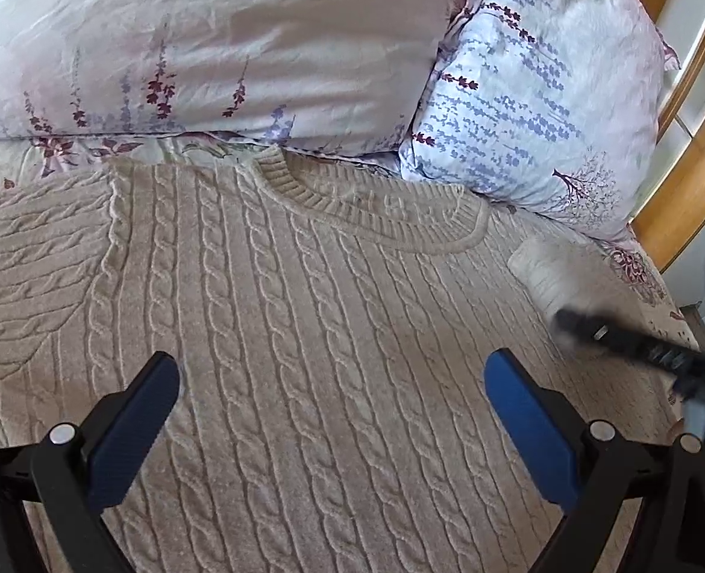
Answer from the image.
### Given 80 mm, is the pillows seen at 191,10 nearer the camera than that?
(a) Yes
(b) No
b

### What's the camera's distance to the surface at 186,176?
(a) 1027 mm
(b) 224 mm
(c) 480 mm
(d) 2200 mm
b

### How far from the pillows seen at 191,10 is the surface at 186,176?
(a) 112 mm
(b) 217 mm
(c) 58 mm
a

### Give me the direct distance from the surface at 551,472 to the surface at 388,341.
(a) 139 mm
(b) 276 mm
(c) 548 mm
(d) 1087 mm
a

### distance the surface at 135,217 and the surface at 102,403
(a) 319 mm
(b) 146 mm
b

### How much distance separates the camera from the surface at 102,403?
(a) 266 mm
(b) 75 mm
(c) 115 mm
(d) 175 mm
b

### Tell me the distance from the camera to the surface at 551,472.
(a) 30 mm
(b) 45 mm
(c) 67 mm
(d) 21 mm
c

### How far back from the lens is the surface at 388,341?
(a) 204 mm
(b) 56 mm
(c) 106 mm
(d) 390 mm
a

